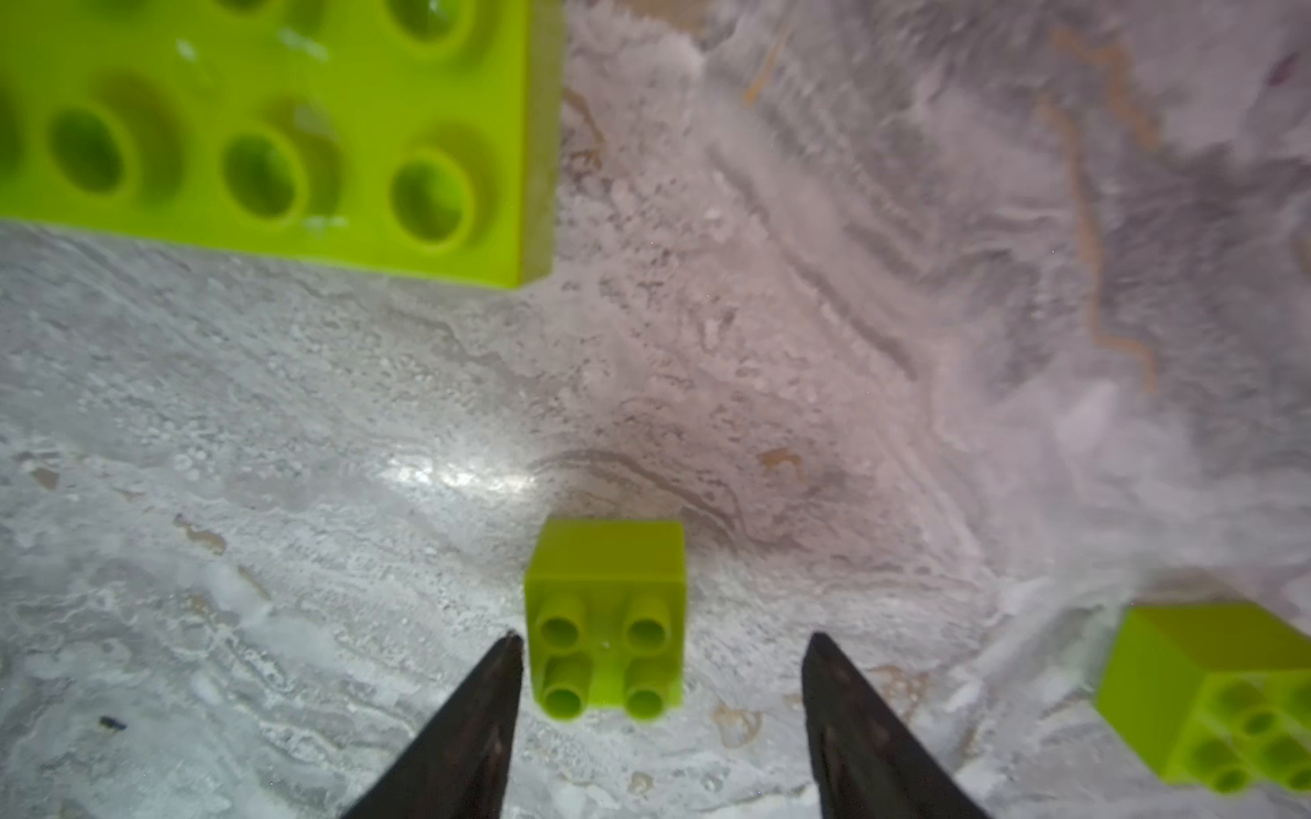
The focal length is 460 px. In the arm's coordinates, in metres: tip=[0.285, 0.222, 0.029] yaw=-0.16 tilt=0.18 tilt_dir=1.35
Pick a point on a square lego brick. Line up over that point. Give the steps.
Square lego brick: at (608, 570)
Where the gripper would land: (659, 662)
Gap right in the picture: about -0.010 m
Gap up in the picture: about 0.020 m
Picture right, in the arm's axes = (cos(yaw), sin(yaw)) = (cos(-0.16), sin(-0.16)) = (0.987, -0.159)
Picture up, in the arm's axes = (-sin(yaw), cos(yaw)) = (0.159, 0.987)
Move = gap right * picture right + gap up * picture up = -0.010 * (0.987, -0.159) + 0.020 * (0.159, 0.987) = (-0.007, 0.021) m
Target = tip + move = (0.285, 0.222) + (-0.007, 0.021) = (0.278, 0.243) m
Distance to move = sqrt((-0.007)^2 + 0.021^2) = 0.022 m
Lined up before moving (within 0.02 m)? 0.022 >= 0.02, so no
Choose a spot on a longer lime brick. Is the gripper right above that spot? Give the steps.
Longer lime brick: at (339, 132)
Where the gripper would land: (659, 662)
Gap right in the picture: about -0.034 m
Gap up in the picture: about 0.087 m
Picture right, in the arm's axes = (cos(yaw), sin(yaw)) = (cos(-0.16), sin(-0.16)) = (0.987, -0.159)
Picture up, in the arm's axes = (-sin(yaw), cos(yaw)) = (0.159, 0.987)
Move = gap right * picture right + gap up * picture up = -0.034 * (0.987, -0.159) + 0.087 * (0.159, 0.987) = (-0.020, 0.091) m
Target = tip + move = (0.285, 0.222) + (-0.020, 0.091) = (0.265, 0.313) m
Distance to move = sqrt((-0.020)^2 + 0.091^2) = 0.093 m
Lined up (within 0.02 m)? 0.093 >= 0.02, so no
